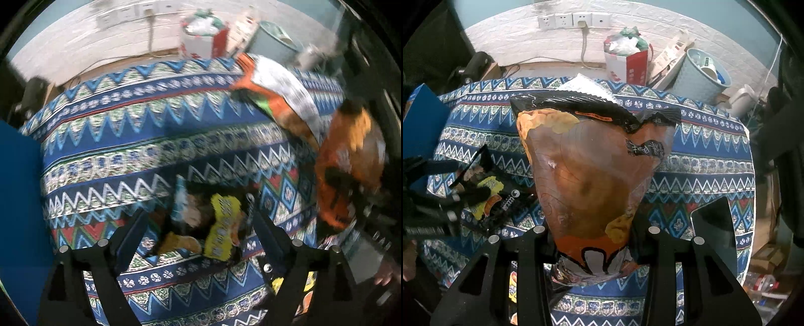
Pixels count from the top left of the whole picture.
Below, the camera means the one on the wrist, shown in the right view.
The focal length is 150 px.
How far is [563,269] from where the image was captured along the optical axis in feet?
0.247

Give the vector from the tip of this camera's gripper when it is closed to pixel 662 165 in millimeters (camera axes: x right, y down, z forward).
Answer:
(90, -32, 71)

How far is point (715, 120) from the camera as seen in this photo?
0.200m

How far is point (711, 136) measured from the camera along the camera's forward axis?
20.1cm

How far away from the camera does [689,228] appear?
0.565 feet

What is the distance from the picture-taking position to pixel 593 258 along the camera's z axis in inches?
2.86

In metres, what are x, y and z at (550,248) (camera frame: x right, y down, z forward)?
(-0.025, 0.046, 0.071)

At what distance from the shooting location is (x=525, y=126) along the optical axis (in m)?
0.070

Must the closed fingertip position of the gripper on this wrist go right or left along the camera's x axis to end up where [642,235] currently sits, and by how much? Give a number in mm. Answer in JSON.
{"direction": "right", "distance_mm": 24}

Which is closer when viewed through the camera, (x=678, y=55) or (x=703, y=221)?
(x=703, y=221)

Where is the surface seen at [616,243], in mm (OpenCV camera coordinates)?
(10, 44, 75)

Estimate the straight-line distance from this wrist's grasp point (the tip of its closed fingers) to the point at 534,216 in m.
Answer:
0.100

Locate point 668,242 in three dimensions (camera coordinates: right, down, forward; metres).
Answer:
(0.036, 0.041, 0.066)

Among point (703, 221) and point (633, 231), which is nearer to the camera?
point (633, 231)

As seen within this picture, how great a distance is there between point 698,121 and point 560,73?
753 millimetres

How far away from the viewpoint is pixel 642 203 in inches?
7.43

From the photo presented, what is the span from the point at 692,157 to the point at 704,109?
0.295 ft

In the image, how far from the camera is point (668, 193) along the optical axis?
0.621 feet

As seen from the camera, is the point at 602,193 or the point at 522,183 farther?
the point at 522,183

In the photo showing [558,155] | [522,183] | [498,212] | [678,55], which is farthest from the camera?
[678,55]

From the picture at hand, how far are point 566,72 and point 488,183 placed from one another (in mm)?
765

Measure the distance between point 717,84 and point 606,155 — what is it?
2.067 feet

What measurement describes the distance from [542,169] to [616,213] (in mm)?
42

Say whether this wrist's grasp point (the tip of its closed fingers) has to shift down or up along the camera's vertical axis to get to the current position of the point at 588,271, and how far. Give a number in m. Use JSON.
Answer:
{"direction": "down", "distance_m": 0.026}

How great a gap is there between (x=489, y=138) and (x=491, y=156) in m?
0.033

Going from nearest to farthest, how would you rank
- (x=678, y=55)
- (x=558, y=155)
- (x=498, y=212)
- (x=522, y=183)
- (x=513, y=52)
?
(x=558, y=155) → (x=498, y=212) → (x=522, y=183) → (x=678, y=55) → (x=513, y=52)

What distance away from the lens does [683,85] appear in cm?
54.9
